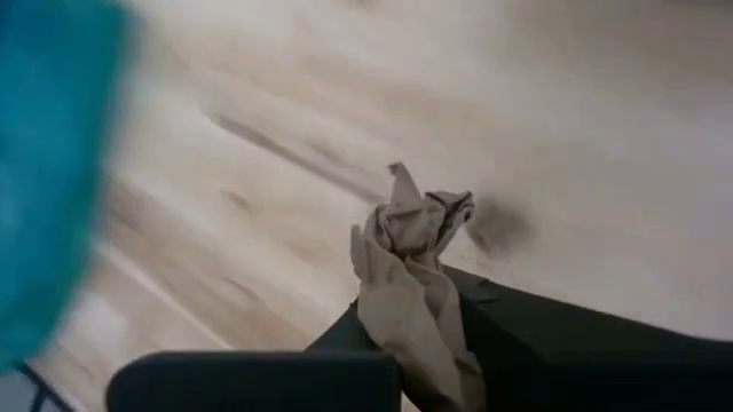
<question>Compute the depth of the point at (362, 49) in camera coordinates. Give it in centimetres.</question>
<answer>28.1 centimetres</answer>
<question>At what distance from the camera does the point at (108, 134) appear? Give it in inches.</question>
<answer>14.9 inches</answer>
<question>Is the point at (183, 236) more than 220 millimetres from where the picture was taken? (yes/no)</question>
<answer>Yes</answer>
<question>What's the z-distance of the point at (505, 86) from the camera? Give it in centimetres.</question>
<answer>24.5 centimetres</answer>
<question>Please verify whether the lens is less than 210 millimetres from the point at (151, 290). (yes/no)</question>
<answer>No</answer>
